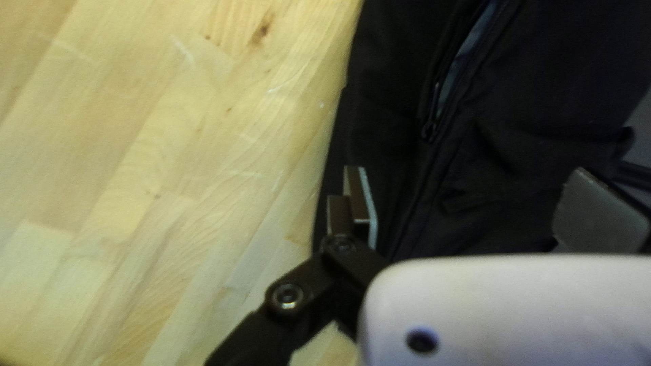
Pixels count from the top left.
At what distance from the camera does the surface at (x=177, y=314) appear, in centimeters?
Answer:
Roughly 27.1 cm.
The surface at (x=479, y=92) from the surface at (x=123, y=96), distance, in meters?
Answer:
Roughly 0.229 m.
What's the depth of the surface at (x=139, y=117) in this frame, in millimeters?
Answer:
Roughly 212 mm.
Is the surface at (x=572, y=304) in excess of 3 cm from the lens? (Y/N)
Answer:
Y.
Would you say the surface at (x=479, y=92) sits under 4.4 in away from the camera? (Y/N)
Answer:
N.
